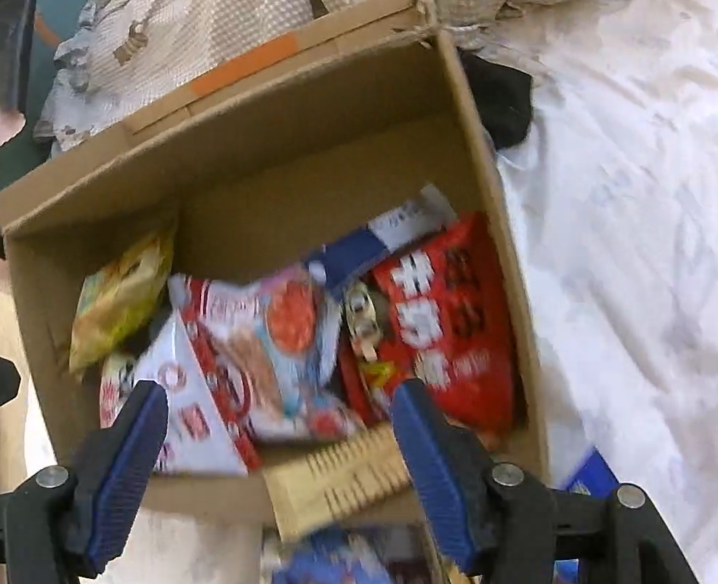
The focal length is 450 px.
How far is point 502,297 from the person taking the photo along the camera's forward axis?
20.6 cm

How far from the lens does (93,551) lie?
55 mm

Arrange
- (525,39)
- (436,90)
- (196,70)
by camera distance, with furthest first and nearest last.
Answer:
(196,70)
(525,39)
(436,90)

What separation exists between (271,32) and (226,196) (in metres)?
0.201

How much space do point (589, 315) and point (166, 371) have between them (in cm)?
24.5

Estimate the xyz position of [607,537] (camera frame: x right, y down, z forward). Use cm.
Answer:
(4.9, 4.6, 6.6)

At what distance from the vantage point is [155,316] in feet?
0.828

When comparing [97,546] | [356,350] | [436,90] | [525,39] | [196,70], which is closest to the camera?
[97,546]

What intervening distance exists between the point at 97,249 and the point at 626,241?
0.365m

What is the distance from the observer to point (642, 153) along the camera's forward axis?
0.789 ft

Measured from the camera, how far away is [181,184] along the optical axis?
24.9cm

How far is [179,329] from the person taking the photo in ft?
0.799

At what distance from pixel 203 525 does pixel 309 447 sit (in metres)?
0.114

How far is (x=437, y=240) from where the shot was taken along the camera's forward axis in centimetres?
20.6

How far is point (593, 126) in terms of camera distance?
0.260 metres

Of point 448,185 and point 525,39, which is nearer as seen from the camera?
point 448,185

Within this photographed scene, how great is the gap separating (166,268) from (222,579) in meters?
0.218

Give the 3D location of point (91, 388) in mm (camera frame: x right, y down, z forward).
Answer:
(-185, 70, 268)

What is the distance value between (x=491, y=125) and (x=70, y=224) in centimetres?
29.1

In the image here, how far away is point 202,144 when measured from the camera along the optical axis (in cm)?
19.7

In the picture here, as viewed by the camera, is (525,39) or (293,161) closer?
(293,161)

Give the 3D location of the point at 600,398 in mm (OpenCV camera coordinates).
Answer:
(135, 58, 216)

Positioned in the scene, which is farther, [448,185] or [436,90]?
[448,185]
